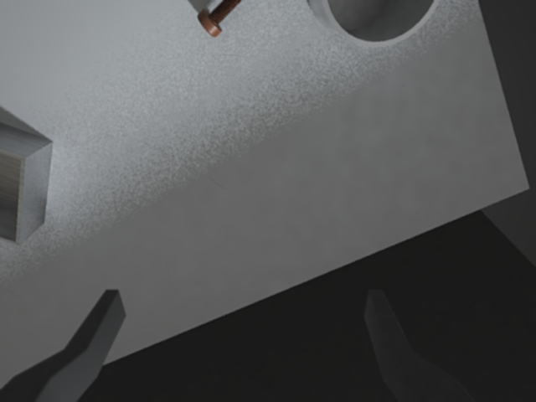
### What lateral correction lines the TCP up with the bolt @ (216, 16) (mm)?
39 mm left

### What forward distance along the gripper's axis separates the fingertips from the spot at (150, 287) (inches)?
10.6 in

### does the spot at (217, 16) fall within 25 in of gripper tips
Yep

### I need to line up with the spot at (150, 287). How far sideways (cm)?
15.3 cm left

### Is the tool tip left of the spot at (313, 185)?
Yep

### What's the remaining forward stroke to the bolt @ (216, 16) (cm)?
25.1 cm

